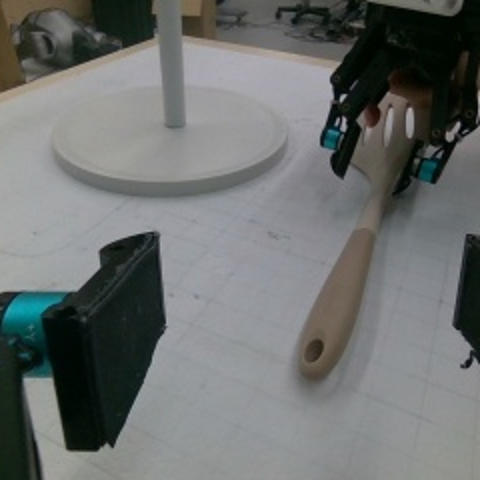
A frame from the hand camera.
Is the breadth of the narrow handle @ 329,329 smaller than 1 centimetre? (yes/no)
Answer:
no
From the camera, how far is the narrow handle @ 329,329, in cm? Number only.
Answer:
21.1
